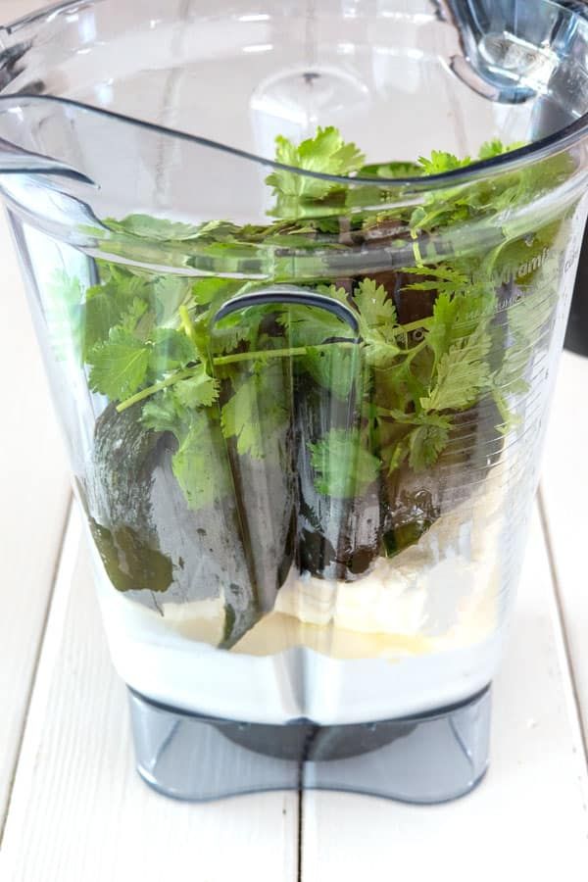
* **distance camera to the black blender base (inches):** 22.4
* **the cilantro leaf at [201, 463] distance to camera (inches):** 18.3
